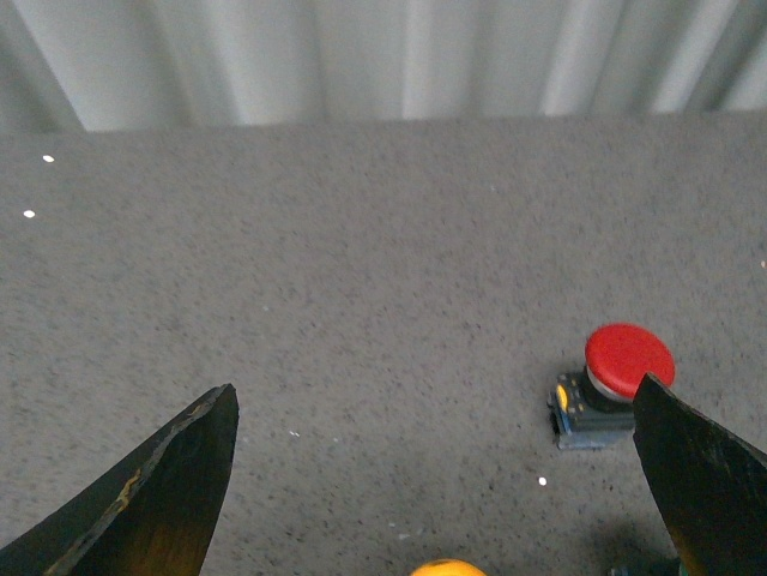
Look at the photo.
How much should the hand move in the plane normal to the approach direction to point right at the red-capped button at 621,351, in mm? 98 mm right, 59 mm down
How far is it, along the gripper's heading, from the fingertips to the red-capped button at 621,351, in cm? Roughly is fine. 10 cm
